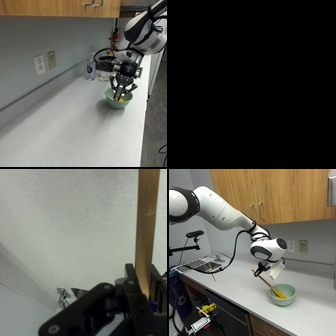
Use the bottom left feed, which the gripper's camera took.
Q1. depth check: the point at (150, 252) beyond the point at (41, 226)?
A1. No

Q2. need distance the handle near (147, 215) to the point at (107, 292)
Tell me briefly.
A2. Best guess: 60 mm.

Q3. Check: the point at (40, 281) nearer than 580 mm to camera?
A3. No

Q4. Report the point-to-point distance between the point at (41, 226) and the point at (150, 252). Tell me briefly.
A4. They're about 367 mm apart.

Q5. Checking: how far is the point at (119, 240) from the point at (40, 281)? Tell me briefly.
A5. My estimate is 659 mm.

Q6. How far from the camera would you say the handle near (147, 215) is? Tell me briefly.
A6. The camera is 115 mm from the handle near (147, 215).

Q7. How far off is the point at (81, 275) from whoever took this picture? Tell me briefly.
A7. Depth: 729 mm.

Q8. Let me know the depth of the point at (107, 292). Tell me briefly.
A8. Roughly 113 mm.

